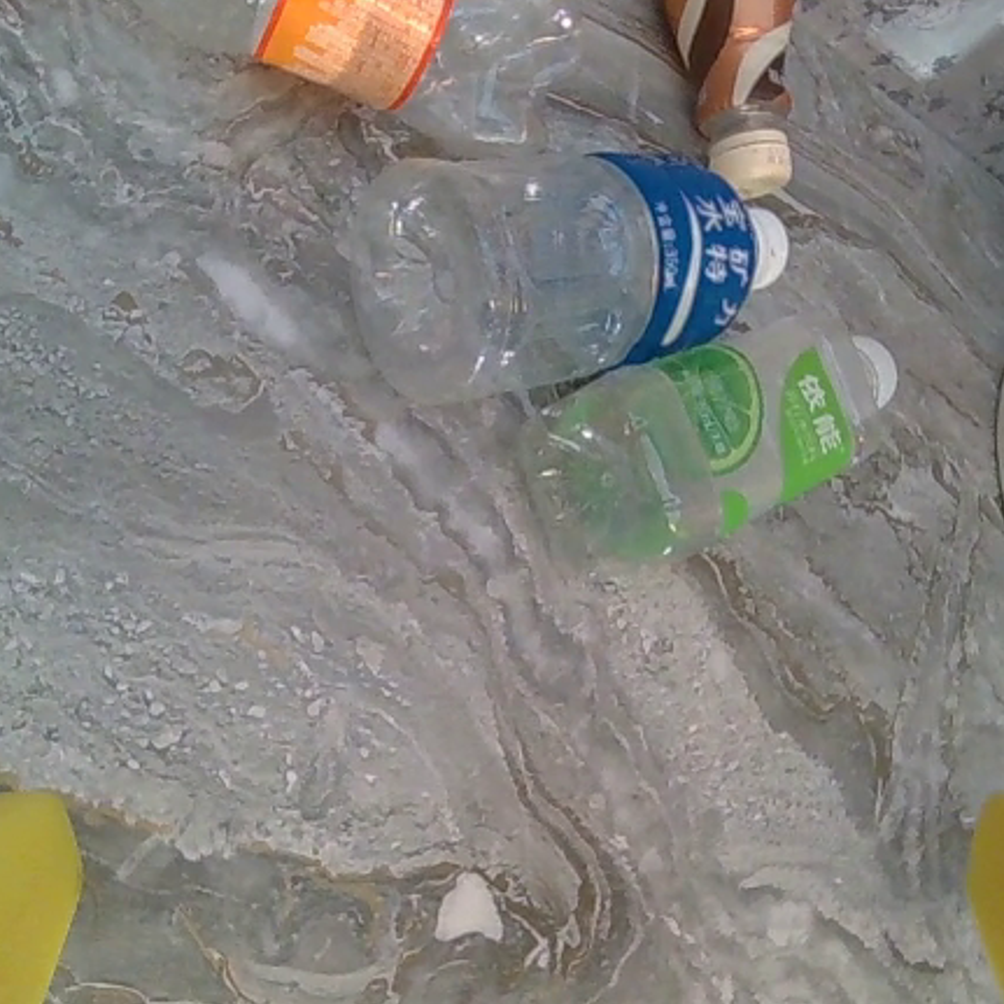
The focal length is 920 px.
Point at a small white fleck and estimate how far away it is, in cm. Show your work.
Pixel: (469, 909)
Opposite edges: (469, 872), (469, 937)
Size in pixels = 937 - 872 = 65 px
Physical size ≈ 1.7 cm
Distance from the camera = focal length · physical size / size in pixels = 920 · 1.7 / 65 = 24.1 cm
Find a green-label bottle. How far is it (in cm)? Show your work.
Pixel: (706, 443)
Opposite edges: (681, 353), (751, 521)
Size in pixels = √((751 - 681)² + (521 - 353)²) = 182 px
Physical size ≈ 5.4 cm
Distance from the camera = focal length · physical size / size in pixels = 920 · 5.4 / 182 = 27.3 cm
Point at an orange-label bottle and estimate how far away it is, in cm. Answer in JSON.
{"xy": [359, 10], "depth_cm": 23.4}
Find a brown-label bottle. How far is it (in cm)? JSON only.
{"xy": [732, 38], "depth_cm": 36.1}
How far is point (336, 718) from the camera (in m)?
0.24
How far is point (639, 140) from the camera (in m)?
0.37
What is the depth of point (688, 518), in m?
0.26
